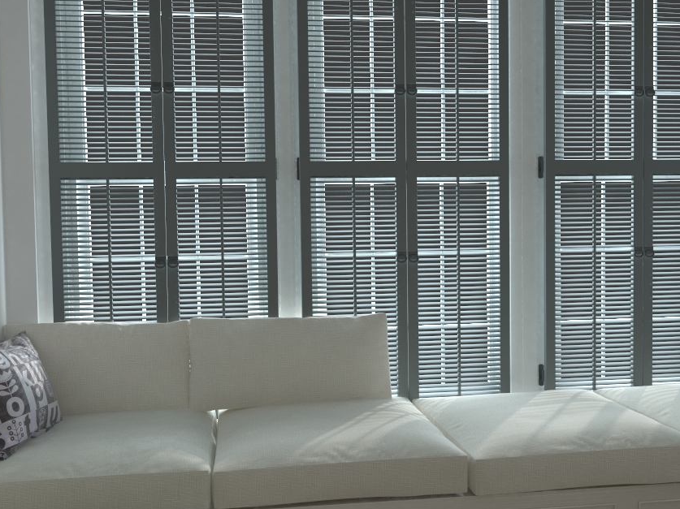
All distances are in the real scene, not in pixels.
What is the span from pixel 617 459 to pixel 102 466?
156 cm

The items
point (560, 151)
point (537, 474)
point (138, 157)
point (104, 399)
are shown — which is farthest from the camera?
point (560, 151)

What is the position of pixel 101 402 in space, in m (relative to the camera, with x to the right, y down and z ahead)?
(-0.88, 0.54, 2.62)

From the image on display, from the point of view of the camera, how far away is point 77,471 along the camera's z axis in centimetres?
206

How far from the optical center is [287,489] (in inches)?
83.7

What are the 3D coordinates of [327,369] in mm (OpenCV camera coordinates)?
(-47, 439, 2740)

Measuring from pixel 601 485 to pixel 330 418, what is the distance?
0.90 m

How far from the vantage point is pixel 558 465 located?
7.31 feet

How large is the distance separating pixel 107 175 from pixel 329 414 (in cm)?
123

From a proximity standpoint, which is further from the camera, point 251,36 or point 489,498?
point 251,36

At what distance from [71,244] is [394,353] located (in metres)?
1.36

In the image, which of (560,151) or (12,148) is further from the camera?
(560,151)

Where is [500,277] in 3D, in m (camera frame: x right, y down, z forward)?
(0.66, 0.09, 2.99)

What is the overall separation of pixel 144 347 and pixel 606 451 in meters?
1.64

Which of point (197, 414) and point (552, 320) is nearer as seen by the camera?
point (197, 414)

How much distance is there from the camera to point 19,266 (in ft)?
8.94

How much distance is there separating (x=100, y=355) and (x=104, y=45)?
117 centimetres

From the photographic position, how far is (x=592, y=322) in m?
3.06

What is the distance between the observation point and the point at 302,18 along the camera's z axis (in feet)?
9.27

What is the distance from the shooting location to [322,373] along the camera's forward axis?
2735 millimetres

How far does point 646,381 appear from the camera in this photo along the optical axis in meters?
3.11

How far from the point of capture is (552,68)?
2.99 meters

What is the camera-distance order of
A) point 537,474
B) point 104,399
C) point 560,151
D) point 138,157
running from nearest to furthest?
point 537,474 < point 104,399 < point 138,157 < point 560,151
